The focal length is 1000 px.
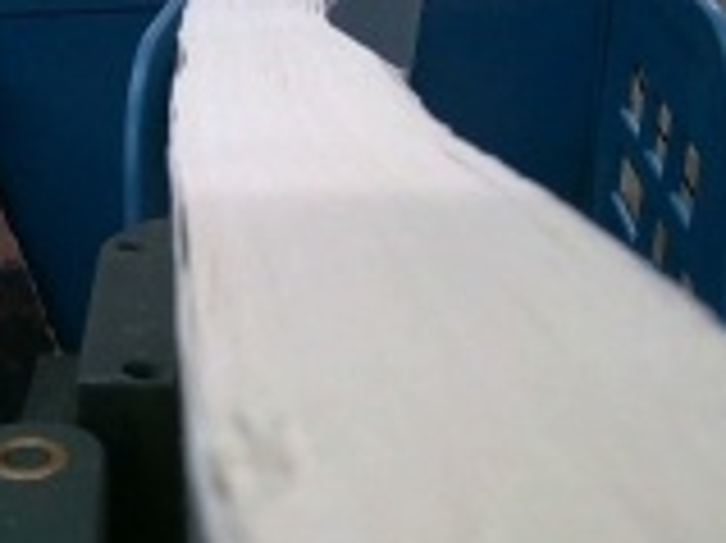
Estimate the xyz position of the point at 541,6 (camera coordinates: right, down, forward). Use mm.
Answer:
(36, -55, 214)

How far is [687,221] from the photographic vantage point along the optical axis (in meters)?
0.163

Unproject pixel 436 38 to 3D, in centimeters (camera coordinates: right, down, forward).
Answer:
(1.5, -5.0, 21.7)

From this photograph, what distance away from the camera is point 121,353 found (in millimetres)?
89

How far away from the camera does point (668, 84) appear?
17.1 cm

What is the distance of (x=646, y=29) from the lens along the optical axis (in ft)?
0.609

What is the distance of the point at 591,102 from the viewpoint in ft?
0.730

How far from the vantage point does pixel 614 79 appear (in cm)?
21.0

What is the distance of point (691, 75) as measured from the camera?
0.524 ft

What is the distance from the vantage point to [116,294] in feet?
0.326

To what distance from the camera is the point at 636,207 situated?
19.7cm

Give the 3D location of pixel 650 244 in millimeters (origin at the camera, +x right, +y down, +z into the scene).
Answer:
(50, -5, 188)
